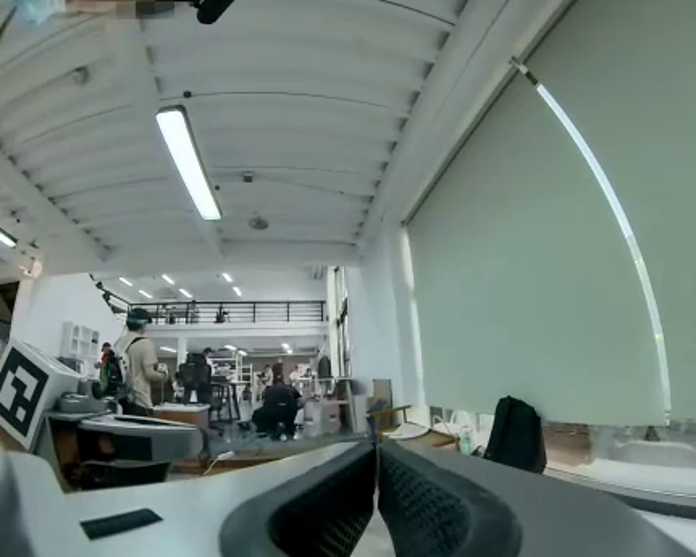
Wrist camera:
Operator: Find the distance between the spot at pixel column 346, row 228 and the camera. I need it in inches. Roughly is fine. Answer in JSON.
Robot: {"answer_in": 125}
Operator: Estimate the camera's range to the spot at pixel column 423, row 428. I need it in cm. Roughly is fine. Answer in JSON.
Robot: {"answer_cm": 129}
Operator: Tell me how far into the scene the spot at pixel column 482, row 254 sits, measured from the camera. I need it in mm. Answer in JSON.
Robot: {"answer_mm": 1342}
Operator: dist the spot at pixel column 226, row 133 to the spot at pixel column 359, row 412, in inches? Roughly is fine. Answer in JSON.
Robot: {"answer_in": 125}
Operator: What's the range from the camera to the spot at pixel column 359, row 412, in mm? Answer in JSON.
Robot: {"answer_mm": 2742}
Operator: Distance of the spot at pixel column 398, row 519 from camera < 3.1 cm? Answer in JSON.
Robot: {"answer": false}
